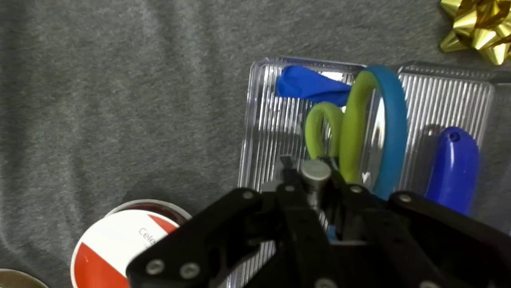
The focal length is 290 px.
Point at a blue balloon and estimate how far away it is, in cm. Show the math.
Position in the image: (307, 84)
Edge pixels: (310, 101), (315, 72)
Span in the image = √((315 - 310)² + (101 - 72)²) = 29 px
True span ≈ 2.2 cm
Depth = focal length × true span / span in the image = 290 × 2.2 / 29 = 22.0 cm
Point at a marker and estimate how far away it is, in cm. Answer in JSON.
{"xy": [316, 171], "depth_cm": 14.4}
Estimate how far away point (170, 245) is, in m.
0.090
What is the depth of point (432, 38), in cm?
22.4
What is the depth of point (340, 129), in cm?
18.1
